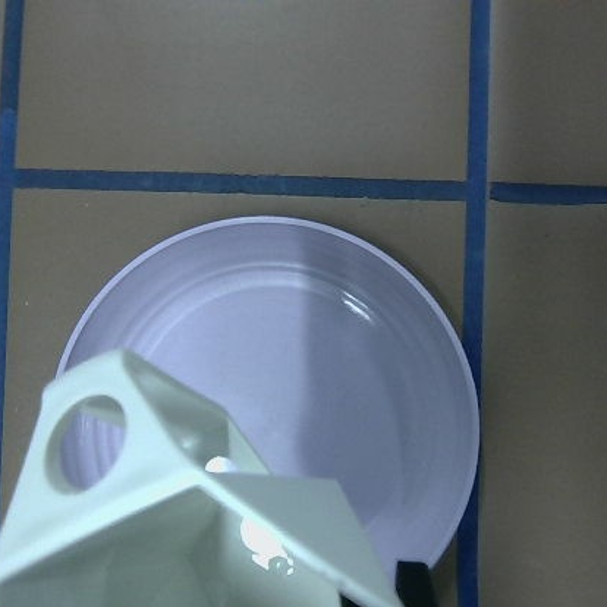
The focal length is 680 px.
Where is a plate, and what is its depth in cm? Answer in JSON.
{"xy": [283, 318], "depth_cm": 33.5}
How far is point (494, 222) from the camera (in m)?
0.340
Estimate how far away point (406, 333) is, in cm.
32.6
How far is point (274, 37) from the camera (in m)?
0.343
